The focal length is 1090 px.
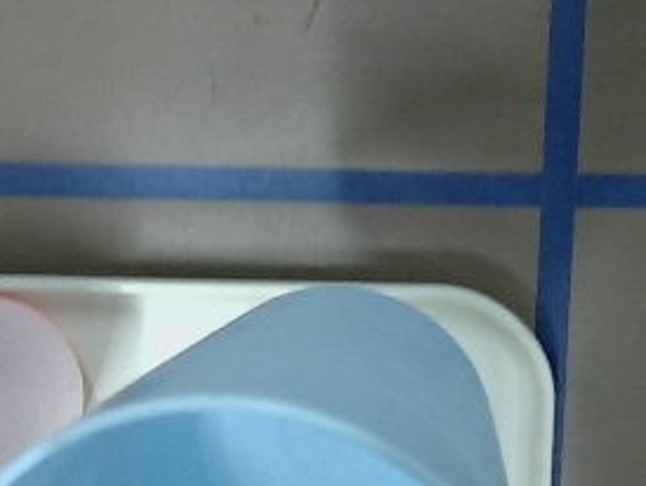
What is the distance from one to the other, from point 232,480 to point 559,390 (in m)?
0.136

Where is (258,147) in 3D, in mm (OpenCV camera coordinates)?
(-18, -28, 317)

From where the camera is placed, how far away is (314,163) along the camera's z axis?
31.6 centimetres

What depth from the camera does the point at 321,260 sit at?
1.059ft

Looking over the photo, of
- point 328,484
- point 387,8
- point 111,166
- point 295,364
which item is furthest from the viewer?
point 111,166

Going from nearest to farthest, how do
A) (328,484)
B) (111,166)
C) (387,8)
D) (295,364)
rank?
(295,364) < (328,484) < (387,8) < (111,166)

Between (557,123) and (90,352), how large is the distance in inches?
6.02

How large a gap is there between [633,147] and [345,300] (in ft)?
0.455

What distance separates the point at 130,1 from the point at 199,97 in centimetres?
3.2

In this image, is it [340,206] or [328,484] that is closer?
[328,484]

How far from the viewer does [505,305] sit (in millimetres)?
319

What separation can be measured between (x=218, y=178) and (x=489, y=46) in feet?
0.284

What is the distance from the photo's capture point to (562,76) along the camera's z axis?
0.301 meters

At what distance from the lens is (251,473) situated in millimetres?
220

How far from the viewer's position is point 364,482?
217 millimetres

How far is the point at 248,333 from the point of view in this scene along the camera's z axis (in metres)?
0.178

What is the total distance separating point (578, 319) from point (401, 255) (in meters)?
0.055

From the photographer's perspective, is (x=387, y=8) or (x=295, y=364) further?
(x=387, y=8)

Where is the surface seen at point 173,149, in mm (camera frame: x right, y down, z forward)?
(-43, -27, 320)

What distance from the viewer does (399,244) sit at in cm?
31.8

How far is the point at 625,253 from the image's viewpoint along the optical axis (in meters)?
0.311

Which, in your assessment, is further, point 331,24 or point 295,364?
point 331,24

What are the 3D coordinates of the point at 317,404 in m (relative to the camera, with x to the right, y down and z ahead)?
(-0.001, 0.021, 0.141)
